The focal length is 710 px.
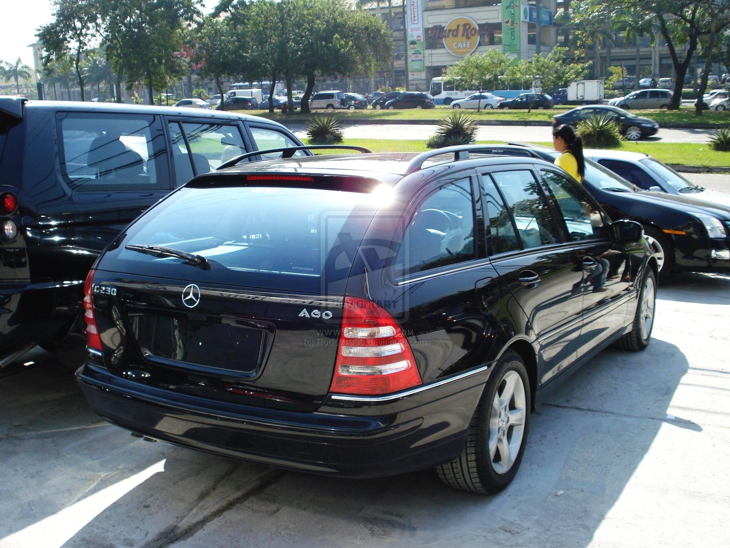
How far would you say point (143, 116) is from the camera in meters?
5.24

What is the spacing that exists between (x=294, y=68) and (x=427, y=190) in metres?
43.1

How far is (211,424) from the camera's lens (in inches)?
120

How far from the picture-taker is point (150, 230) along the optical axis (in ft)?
11.9

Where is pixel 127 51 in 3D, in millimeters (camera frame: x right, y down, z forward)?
(-13964, -13079, 41469)

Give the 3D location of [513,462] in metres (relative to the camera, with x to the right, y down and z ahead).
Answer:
(0.77, 0.98, 3.67)

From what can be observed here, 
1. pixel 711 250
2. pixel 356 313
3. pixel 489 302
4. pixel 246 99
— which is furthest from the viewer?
pixel 246 99

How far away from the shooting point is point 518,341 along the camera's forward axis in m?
3.63

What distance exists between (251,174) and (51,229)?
1.46 metres

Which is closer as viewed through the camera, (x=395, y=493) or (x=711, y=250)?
(x=395, y=493)

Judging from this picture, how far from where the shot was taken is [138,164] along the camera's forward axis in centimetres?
510

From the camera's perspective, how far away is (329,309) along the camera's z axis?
2.88 m

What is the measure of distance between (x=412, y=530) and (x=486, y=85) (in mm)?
51333

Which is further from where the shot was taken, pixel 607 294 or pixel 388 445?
pixel 607 294

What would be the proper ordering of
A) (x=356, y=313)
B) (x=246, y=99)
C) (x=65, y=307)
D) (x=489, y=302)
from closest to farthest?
(x=356, y=313)
(x=489, y=302)
(x=65, y=307)
(x=246, y=99)

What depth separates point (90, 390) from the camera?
3467 millimetres

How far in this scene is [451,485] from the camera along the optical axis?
137 inches

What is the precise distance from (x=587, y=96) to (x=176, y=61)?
2671 centimetres

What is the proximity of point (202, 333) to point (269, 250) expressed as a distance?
0.48 m

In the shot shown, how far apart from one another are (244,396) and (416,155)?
162 cm

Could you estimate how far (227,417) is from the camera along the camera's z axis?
302 cm

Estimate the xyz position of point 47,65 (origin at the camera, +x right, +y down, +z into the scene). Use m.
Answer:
(-19.98, -13.11, 44.41)

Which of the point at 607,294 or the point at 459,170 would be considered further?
the point at 607,294
